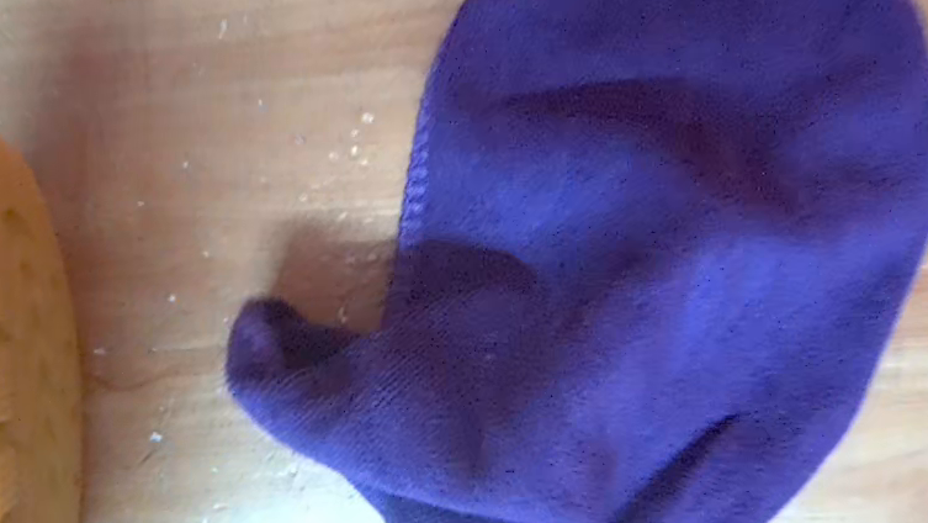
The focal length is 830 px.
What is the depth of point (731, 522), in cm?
21.0
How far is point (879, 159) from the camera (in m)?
0.217
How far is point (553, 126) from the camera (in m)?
0.218
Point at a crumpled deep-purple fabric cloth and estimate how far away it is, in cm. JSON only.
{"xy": [655, 278], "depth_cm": 20.2}
